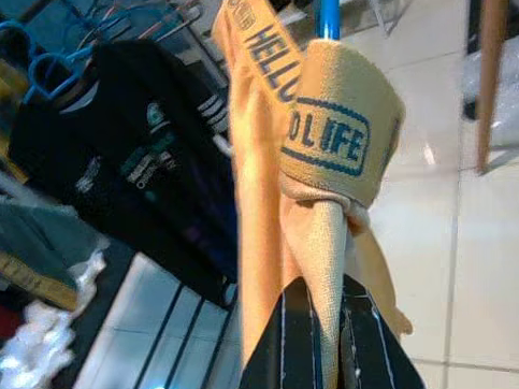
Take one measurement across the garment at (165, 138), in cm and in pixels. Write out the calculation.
Real size ≈ 35.6 cm
Endpoints: (104, 232), (201, 85)
Size in the image = sqrt((201 - 104)^2 + (232 - 85)^2) = 176 px
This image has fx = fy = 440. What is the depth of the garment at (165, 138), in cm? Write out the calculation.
Distance from the camera = focal length * real size / size in the image = 440 * 35.6 / 176 = 89.0 cm
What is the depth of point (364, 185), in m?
0.11
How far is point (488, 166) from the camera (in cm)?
119.9
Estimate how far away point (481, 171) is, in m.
1.19
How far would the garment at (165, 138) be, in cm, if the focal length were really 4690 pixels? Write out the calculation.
Distance from the camera = focal length * real size / size in the image = 4690 * 35.6 / 176 = 948.7 cm
